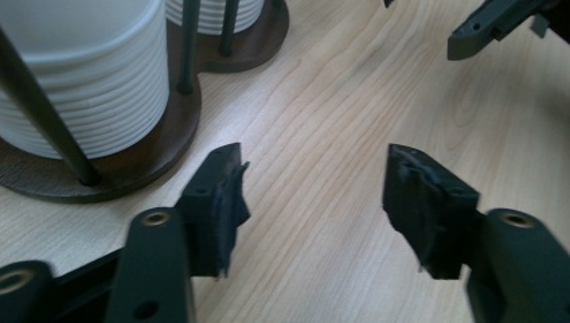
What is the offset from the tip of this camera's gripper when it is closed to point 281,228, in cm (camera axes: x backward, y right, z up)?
(-4.5, -1.2, -3.4)

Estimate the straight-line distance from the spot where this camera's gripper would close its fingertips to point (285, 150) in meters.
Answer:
0.066

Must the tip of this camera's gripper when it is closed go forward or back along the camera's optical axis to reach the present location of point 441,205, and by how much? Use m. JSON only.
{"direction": "back", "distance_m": 0.040}

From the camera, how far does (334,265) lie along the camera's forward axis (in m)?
0.157

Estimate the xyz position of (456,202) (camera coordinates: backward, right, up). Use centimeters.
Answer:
(-6.8, 4.0, -1.0)

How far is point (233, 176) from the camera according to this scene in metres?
0.085

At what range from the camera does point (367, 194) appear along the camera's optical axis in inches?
7.21

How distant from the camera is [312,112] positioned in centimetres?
19.5

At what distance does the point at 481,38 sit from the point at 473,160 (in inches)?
4.47

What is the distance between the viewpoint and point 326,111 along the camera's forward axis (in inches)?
7.84

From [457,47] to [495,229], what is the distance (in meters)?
0.118

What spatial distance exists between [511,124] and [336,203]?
20.6 centimetres

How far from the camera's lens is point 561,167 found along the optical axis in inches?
10.30

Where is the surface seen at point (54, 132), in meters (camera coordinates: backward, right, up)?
(-0.084, -0.067, 0.008)

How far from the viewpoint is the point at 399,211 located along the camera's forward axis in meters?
0.090

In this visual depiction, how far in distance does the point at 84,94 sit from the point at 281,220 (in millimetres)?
105

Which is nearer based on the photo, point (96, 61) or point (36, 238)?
point (96, 61)

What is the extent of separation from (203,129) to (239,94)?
0.034m

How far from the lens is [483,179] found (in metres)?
0.223

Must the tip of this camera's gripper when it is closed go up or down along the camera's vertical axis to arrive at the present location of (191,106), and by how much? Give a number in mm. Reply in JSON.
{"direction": "up", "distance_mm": 31}

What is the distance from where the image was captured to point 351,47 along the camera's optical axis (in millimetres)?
235

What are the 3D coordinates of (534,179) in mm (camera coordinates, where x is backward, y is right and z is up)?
(-243, 209, -15)

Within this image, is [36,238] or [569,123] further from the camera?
[569,123]

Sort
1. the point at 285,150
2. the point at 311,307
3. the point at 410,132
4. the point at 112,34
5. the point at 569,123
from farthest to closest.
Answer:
the point at 569,123 > the point at 410,132 > the point at 285,150 > the point at 311,307 > the point at 112,34

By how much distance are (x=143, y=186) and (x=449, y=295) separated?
0.600ft

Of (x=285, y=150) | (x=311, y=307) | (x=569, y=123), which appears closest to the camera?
(x=311, y=307)

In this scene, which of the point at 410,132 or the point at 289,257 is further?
the point at 410,132
